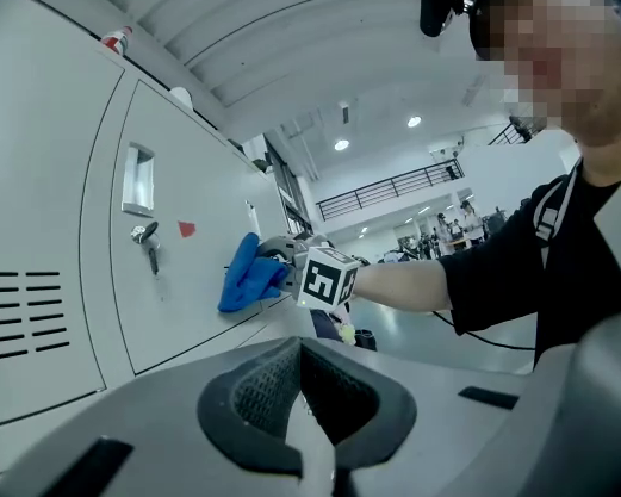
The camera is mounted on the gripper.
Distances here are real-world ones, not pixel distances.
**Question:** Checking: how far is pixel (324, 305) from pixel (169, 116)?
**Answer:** 41.2 cm

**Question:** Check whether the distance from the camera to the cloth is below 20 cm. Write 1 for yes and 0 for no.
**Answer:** 0

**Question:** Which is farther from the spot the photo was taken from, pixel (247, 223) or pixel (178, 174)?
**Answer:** pixel (247, 223)

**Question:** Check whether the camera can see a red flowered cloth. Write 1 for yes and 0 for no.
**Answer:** 0

